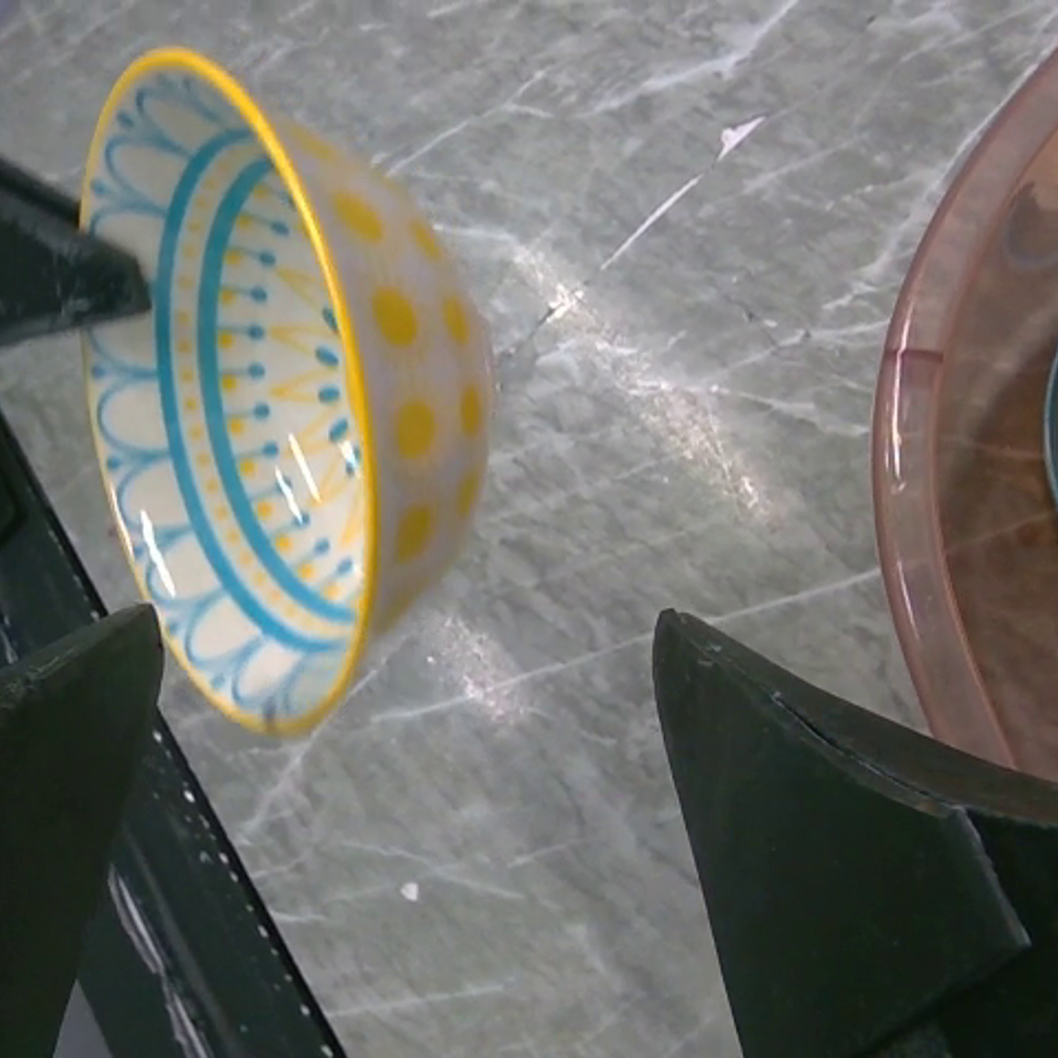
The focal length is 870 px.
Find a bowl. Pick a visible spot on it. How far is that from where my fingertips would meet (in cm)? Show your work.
Where the fingertips would meet: pixel (402, 632), depth ≈ 14.9 cm
Bowl: pixel (274, 397), depth ≈ 20.6 cm
Forward = object depth - fingertip depth = 20.6 - 14.9 = 5.7 cm
Right of the fingertips ≈ -3.2 cm
Down from the fingertips ≈ -4.8 cm
Total distance = sqrt(forward^2 + right^2 + down^2) = sqrt(5.7^2 + (-3.2)^2 + (-4.8)^2) = 8.1 cm
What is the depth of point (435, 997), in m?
0.392
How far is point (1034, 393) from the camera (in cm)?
33.7
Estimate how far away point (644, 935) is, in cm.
36.1
